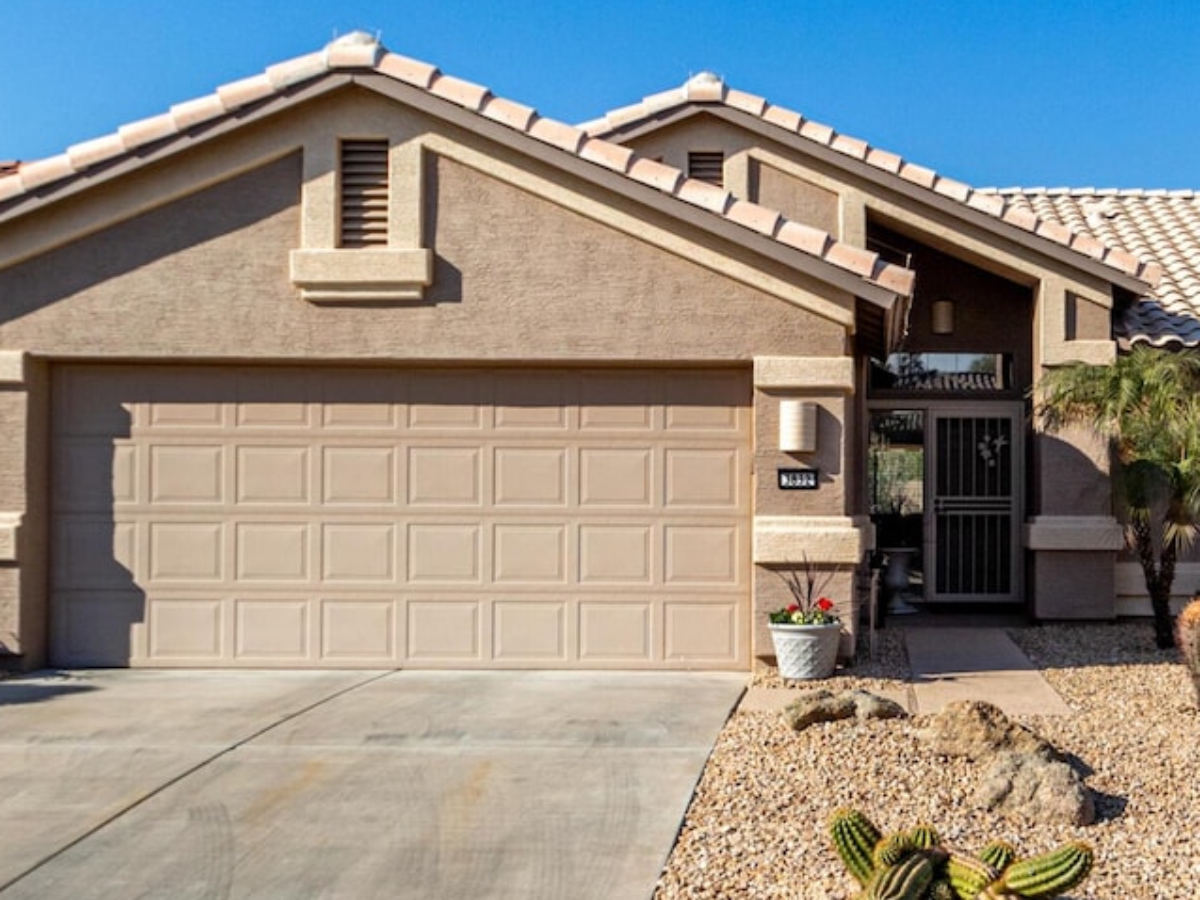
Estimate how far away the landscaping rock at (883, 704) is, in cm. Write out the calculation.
Edges: (855, 715), (908, 712)
True size ≈ 32.9 cm
Apparent size = sqrt((908 - 855)^2 + (715 - 712)^2) = 53 px
Focal length ≈ 1370 px
Distance from the camera = focal length * true size / apparent size = 1370 * 32.9 / 53 = 850.4 cm
